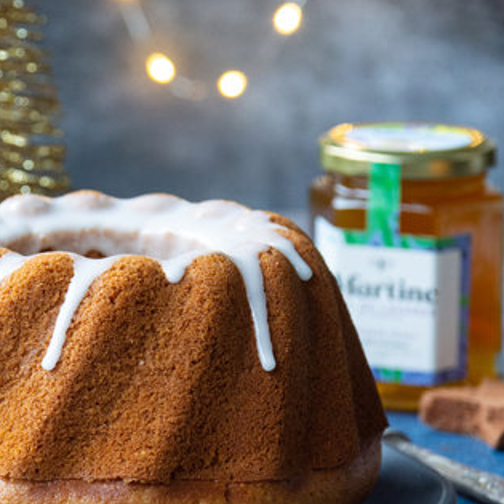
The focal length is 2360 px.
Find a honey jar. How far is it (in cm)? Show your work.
Position in the image: (415, 250)
Opposite edges: (389, 122), (440, 384)
Apparent span = sqrt((440 - 389)^2 + (384 - 122)^2) = 267 px
Physical span ≈ 10.4 cm
Distance = focal length * physical span / apparent span = 2360 * 10.4 / 267 = 91.9 cm
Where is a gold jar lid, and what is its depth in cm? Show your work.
Position in the image: (407, 149)
Opposite edges: (320, 146), (495, 151)
Apparent span = sqrt((495 - 320)^2 + (151 - 146)^2) = 175 px
Physical span ≈ 6.9 cm
Distance = focal length * physical span / apparent span = 2360 * 6.9 / 175 = 93.1 cm
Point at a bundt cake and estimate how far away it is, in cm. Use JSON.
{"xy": [109, 389], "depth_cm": 71.1}
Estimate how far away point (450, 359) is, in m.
0.93
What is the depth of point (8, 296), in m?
0.72
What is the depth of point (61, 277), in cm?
72.5
